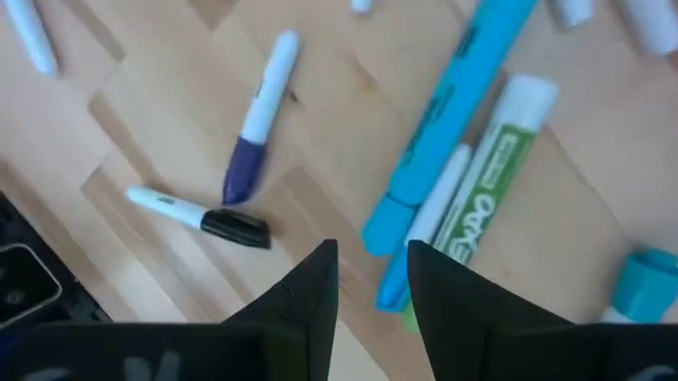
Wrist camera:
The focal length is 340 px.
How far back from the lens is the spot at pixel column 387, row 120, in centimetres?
15.2 centimetres.
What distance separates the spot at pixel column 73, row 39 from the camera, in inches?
7.1 inches.
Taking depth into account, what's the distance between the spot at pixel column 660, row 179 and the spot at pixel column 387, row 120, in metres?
0.109 metres.
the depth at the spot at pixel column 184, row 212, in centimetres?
17.8 centimetres.
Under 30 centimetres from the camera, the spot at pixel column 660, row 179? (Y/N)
Y.
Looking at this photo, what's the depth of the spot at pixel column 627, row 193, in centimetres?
13.7 centimetres.
